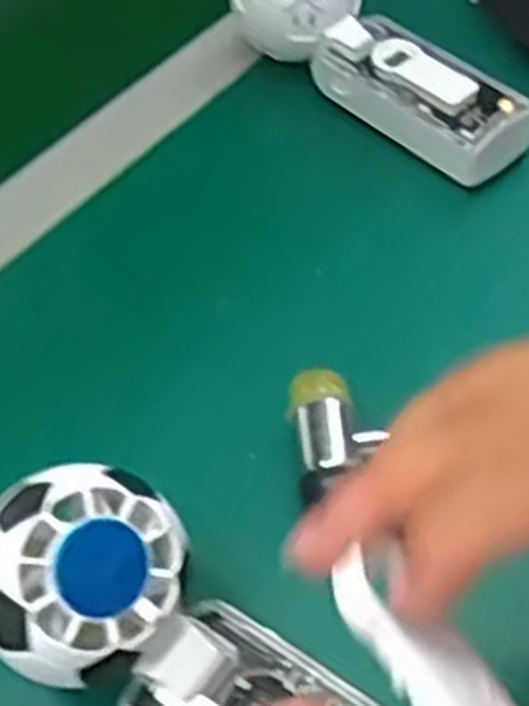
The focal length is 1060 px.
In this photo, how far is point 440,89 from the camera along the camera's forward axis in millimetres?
474

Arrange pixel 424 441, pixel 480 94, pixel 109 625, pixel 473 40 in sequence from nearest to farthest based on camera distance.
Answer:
pixel 424 441
pixel 109 625
pixel 480 94
pixel 473 40

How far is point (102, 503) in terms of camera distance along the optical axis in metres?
0.321

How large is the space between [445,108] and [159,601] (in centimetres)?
26.4

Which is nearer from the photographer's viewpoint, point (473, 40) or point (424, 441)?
point (424, 441)

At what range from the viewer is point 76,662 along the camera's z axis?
1.011ft

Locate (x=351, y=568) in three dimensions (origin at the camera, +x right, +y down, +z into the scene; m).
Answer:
(0.019, 0.047, 0.233)

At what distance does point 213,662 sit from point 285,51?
12.24 inches

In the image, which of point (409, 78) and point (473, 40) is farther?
point (473, 40)

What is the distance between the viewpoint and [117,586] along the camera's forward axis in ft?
1.027

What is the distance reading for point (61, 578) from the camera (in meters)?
0.308

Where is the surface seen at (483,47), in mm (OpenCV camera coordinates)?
(117, -163, 553)

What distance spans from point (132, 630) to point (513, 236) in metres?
0.285

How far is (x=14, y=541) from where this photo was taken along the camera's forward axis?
309mm

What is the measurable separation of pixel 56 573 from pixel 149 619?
0.030m

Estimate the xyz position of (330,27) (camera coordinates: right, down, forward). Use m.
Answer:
(0.032, -0.157, 0.505)

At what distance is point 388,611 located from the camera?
0.756 ft

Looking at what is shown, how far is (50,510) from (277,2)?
0.963ft

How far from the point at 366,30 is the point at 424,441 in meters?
0.326

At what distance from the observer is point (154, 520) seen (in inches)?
12.77

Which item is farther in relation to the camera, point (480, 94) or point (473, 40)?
point (473, 40)

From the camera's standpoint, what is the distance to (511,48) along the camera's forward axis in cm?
53.2

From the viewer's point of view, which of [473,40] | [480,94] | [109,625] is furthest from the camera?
[473,40]
